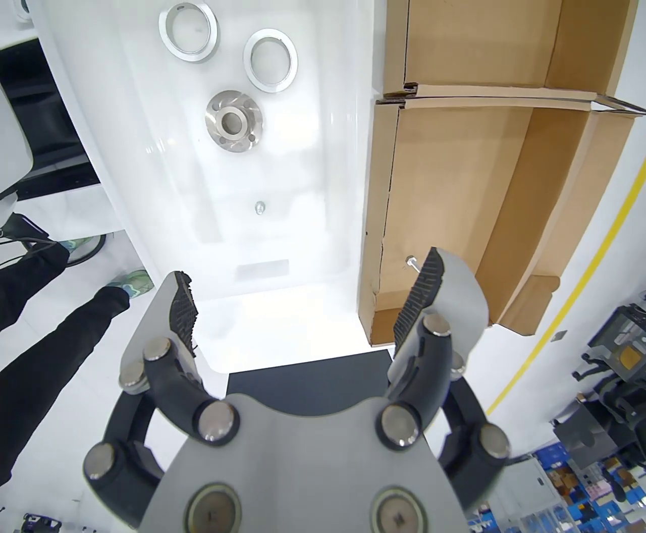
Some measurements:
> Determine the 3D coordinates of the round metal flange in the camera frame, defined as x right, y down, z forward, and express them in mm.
(-74, -143, 227)
